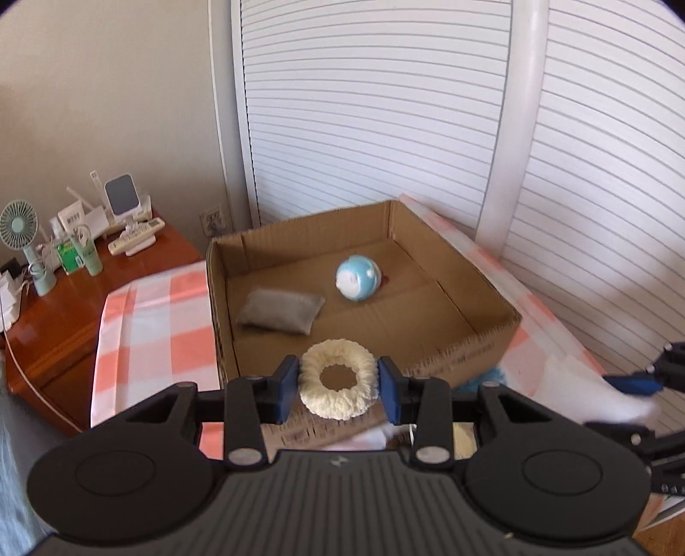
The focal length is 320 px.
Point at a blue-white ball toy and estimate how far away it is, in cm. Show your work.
Position in the image: (358, 276)
Edges: (342, 293), (374, 262)
Apparent size = sqrt((374 - 342)^2 + (293 - 262)^2) = 45 px
Actual size: about 4.8 cm
Distance from the camera = focal length * actual size / apparent size = 320 * 4.8 / 45 = 34.1 cm
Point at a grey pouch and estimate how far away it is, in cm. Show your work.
Position in the image: (274, 309)
Edges: (245, 304), (316, 316)
Apparent size = sqrt((316 - 245)^2 + (316 - 304)^2) = 72 px
Actual size: about 7.7 cm
Distance from the camera = focal length * actual size / apparent size = 320 * 7.7 / 72 = 34.2 cm
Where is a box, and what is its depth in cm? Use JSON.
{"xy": [436, 315], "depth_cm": 33.3}
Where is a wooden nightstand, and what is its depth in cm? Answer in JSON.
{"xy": [69, 313], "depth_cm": 42.9}
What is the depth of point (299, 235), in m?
0.400
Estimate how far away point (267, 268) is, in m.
0.409
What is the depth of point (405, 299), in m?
0.353
